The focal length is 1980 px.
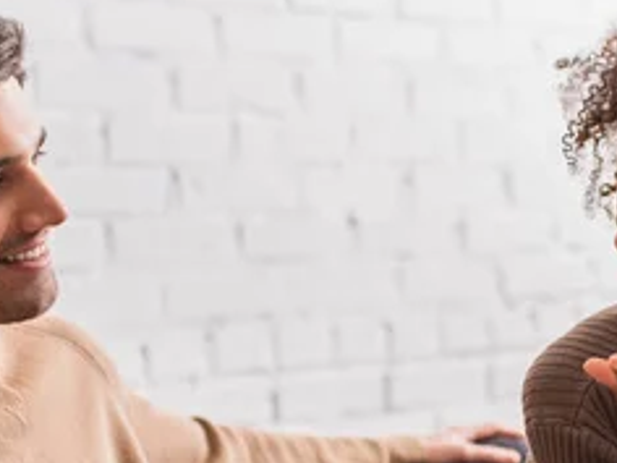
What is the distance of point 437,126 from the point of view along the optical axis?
11.3 ft

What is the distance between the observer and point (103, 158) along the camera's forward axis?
296cm

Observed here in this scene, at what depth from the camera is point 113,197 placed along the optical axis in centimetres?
297

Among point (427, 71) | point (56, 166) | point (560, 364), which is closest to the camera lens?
point (560, 364)

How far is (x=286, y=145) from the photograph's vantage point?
321cm

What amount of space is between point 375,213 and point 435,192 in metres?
0.15

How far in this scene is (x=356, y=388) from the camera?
3.27 m

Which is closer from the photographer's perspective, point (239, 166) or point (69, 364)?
point (69, 364)

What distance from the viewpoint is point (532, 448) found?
6.19 feet

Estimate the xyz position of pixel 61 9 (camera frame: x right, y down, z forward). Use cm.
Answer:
(-36, -32, 292)

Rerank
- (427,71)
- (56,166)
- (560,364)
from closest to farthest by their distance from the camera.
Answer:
1. (560,364)
2. (56,166)
3. (427,71)

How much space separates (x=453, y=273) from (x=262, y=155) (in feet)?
1.56

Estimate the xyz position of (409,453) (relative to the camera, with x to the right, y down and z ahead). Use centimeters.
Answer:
(13, 28, 249)

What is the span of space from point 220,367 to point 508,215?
2.36 feet

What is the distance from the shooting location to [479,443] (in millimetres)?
2646

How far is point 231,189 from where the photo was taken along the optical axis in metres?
3.12

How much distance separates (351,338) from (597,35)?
823 mm

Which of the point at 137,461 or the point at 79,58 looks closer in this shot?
the point at 137,461

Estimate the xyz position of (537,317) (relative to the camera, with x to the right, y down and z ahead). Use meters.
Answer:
(0.42, 0.16, 3.60)

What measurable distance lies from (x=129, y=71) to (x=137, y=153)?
0.40ft

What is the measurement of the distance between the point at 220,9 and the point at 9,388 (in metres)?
1.36

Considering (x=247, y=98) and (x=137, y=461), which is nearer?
(x=137, y=461)

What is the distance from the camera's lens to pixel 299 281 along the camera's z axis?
321 centimetres
